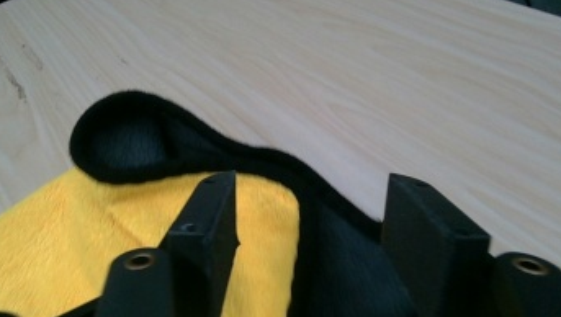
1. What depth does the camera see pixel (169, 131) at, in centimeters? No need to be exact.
23 cm
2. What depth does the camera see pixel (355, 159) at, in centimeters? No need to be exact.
21 cm
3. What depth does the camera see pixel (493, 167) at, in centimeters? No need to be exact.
20 cm
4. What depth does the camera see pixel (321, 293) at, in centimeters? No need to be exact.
16 cm
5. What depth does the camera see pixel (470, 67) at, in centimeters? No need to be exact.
24 cm
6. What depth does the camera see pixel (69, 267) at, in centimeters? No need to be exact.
18 cm
